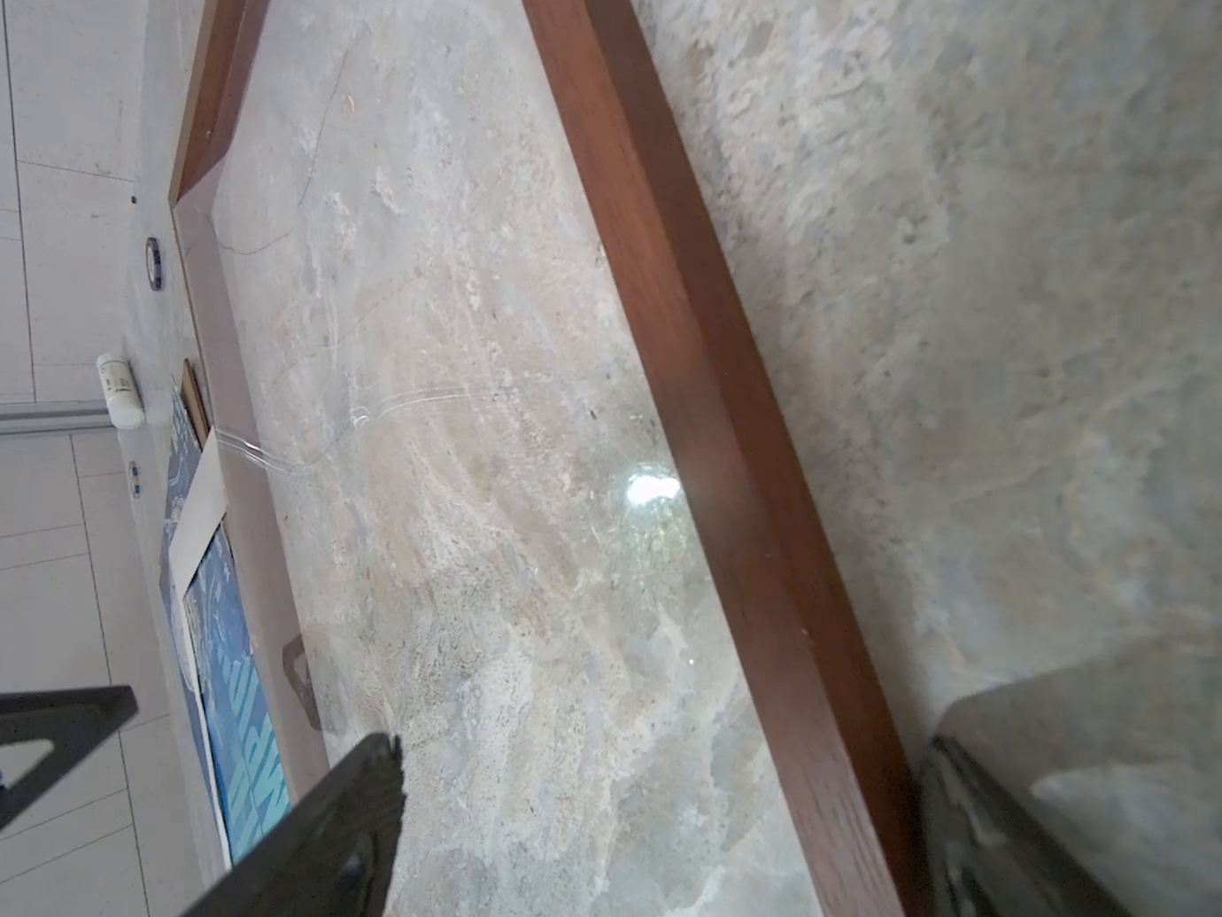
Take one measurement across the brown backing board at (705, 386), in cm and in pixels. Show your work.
Actual size: about 2.1 cm
Endpoints: (655, 403), (763, 367)
Size in the image = sqrt((763 - 655)^2 + (403 - 367)^2) = 114 px
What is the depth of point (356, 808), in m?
0.079
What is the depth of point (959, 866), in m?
0.078
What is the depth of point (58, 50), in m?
0.449
